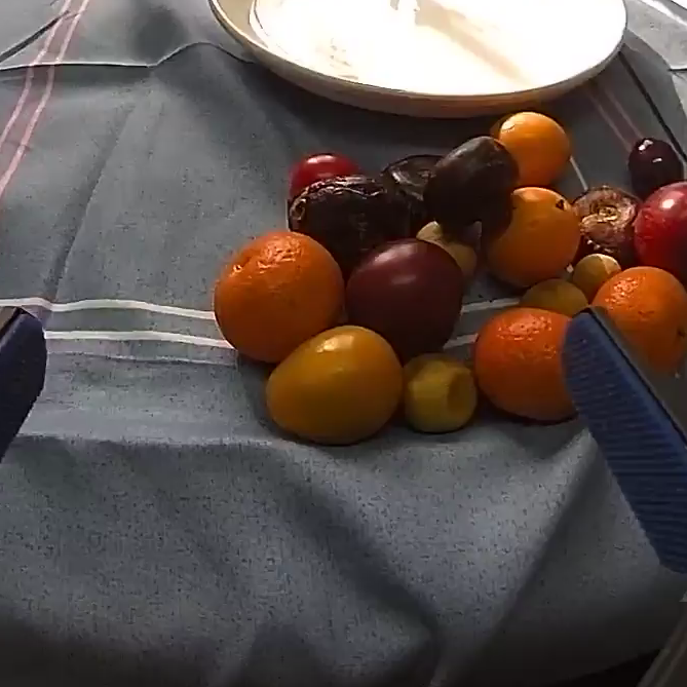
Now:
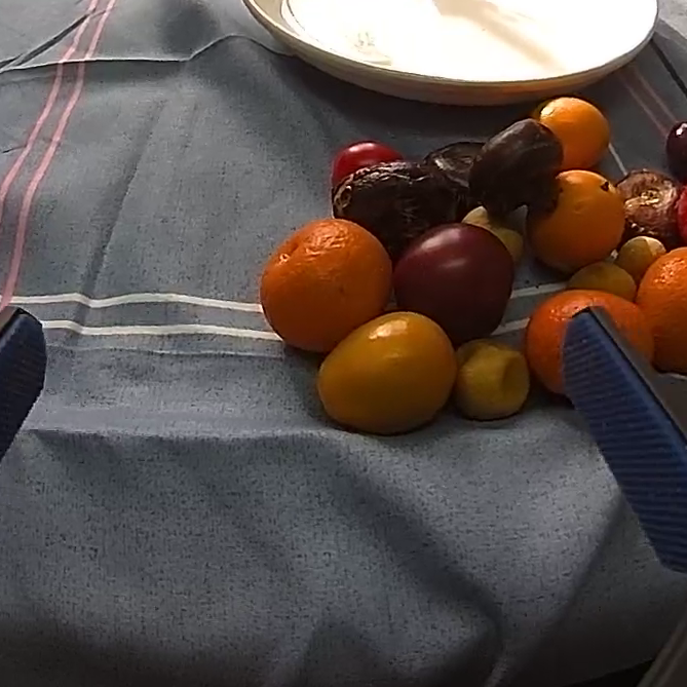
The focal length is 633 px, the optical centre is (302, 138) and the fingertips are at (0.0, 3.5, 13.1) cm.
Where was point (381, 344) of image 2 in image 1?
[327, 358]
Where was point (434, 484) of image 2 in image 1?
[376, 496]
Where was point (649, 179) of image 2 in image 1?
[608, 196]
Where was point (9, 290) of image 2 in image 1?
out of view
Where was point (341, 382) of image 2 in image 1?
[288, 393]
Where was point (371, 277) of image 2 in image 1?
[321, 291]
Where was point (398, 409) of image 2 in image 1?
[343, 421]
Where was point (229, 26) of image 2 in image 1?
[197, 32]
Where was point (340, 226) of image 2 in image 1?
[292, 239]
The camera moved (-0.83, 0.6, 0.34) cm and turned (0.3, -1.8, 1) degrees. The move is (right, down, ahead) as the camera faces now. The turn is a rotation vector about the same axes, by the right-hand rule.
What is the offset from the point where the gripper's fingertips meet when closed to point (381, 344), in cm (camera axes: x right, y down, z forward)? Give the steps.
In image 1: (327, 358)
Lens distortion: small
Corrected for the turn = (327, 358) rotated by (-0.3, 1.8, -1) degrees = (351, 361)
Shift in x = 351 - 381 = -30 px
Pixels from centre = 351 - 302 = 49 px
Depth = (focal length * move right - pixels from centre * move ahead) / shift = (633 * (-0.83) - 49 * 0.34) / (-30) = (-525.39 - 16.66) / (-30) = -542.05 / (-30) = 18.1 cm
Right of the camera: about 2.4 cm
Down from the camera: about 6.2 cm
Offset = (right, down, depth) - fingertips = (2.4, 6.2, 18.1) - (0.0, 3.5, 13.1) = (2.4, 2.7, 5.0) cm
Between the fingers? no
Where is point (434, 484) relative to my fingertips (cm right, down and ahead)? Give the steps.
In image 1: (376, 496)
Lens distortion: too large to triangulate
Depth: about 14.8 cm
Right of the camera: about 3.5 cm
Down from the camera: about 9.2 cm
Offset = (right, down, depth) - fingertips = (3.5, 9.2, 14.8) - (0.0, 3.5, 13.1) = (3.5, 5.7, 1.7) cm
Between the fingers? no
